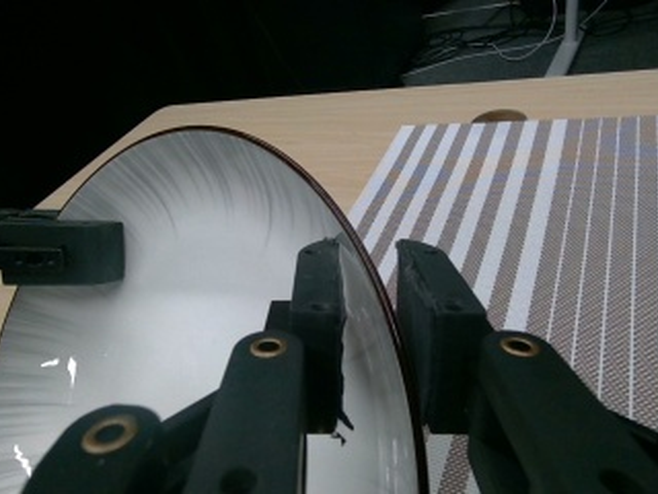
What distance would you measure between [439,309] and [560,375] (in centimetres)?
2.0

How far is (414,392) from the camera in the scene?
0.081m

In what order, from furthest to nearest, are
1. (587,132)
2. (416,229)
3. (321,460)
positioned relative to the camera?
(587,132) → (416,229) → (321,460)

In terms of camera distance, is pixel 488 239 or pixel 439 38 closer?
pixel 488 239

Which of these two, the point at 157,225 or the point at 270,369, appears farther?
the point at 157,225

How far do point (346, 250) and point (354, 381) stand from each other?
0.098 feet

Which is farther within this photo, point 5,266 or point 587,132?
point 587,132

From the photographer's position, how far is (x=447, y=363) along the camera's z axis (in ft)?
0.250

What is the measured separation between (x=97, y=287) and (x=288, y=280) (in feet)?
0.295

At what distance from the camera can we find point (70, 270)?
16.5 cm

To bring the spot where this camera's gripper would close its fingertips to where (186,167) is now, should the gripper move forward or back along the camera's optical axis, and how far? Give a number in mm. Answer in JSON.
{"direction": "forward", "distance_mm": 49}

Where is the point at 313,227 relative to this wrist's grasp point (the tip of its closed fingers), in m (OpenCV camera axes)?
(-0.013, -0.012, 0.014)

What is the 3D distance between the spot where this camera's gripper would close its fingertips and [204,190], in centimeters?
7.7

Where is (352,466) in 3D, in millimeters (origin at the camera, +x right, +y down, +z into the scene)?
(5, 47, 96)

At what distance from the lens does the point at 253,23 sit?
1.545 metres

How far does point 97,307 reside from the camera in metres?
0.181

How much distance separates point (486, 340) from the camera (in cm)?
7.3

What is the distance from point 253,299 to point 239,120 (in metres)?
0.481

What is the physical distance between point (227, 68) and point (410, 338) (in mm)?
1706

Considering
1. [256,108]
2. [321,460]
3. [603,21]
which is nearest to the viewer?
[321,460]

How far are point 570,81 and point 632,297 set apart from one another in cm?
26.4

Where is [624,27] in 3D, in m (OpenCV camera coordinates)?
(1.125, -0.836, 1.691)

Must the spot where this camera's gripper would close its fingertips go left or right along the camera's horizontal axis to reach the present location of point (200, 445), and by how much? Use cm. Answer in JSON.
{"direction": "left", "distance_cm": 2.3}

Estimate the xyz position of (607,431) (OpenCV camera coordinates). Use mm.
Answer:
(33, 22, 52)

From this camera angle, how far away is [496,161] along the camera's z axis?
0.366 m

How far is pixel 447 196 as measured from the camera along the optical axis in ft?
1.155

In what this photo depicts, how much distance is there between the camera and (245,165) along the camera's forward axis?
5.55 inches
